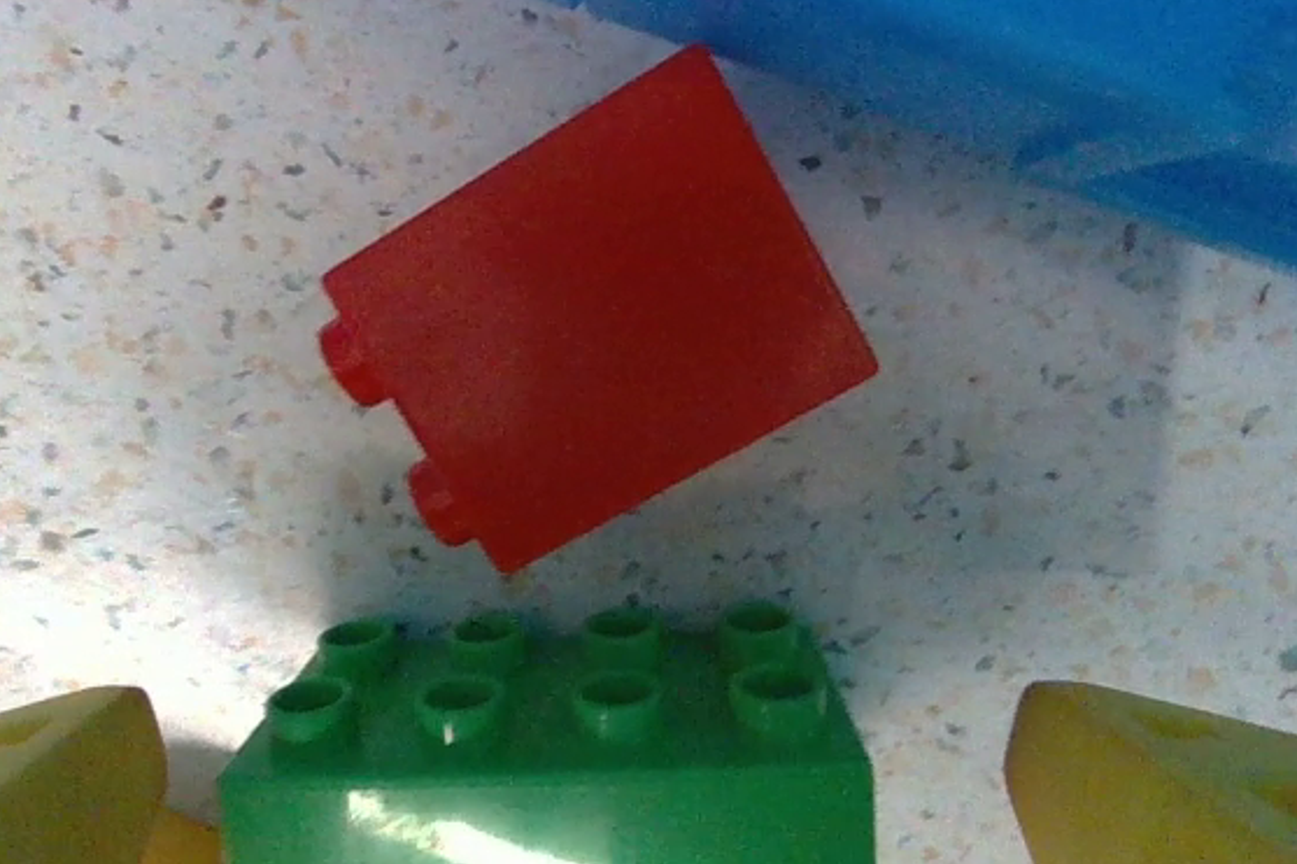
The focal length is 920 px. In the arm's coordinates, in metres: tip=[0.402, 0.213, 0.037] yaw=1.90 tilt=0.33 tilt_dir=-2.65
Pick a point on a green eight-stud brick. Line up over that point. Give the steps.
Green eight-stud brick: at (548, 776)
Where the gripper would land: (582, 732)
Offset right in the image ≈ -0.003 m
Offset up in the image ≈ -0.001 m
Image right, in the arm's axes = (cos(yaw), sin(yaw)) = (cos(1.90), sin(1.90)) = (-0.323, 0.946)
Image up, in the arm's axes = (-sin(yaw), cos(yaw)) = (-0.946, -0.323)
Move = offset right × image right + offset up × image up = -0.003 × (-0.323, 0.946) + (-0.001) × (-0.946, -0.323) = (0.002, -0.003) m
New position = tip + move = (0.402, 0.213) + (0.002, -0.003) = (0.404, 0.210) m
Length of the move = √(0.002² + (-0.003)²) = 0.004 m
Lined up already (within 0.02 m)? 0.004 < 0.02, so yes
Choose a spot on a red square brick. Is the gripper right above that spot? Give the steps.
Red square brick: at (601, 310)
Where the gripper would land: (582, 732)
Offset right in the image ≈ 0.002 m
Offset up in the image ≈ 0.044 m
Image right, in the arm's axes = (cos(yaw), sin(yaw)) = (cos(1.90), sin(1.90)) = (-0.323, 0.946)
Image up, in the arm's axes = (-sin(yaw), cos(yaw)) = (-0.946, -0.323)
Move = offset right × image right + offset up × image up = 0.002 × (-0.323, 0.946) + 0.044 × (-0.946, -0.323) = (-0.042, -0.012) m
New position = tip + move = (0.402, 0.213) + (-0.042, -0.012) = (0.360, 0.201) m
Length of the move = √((-0.042)² + (-0.012)²) = 0.044 m
Lined up (within 0.02 m)? 0.044 ≥ 0.02, so no
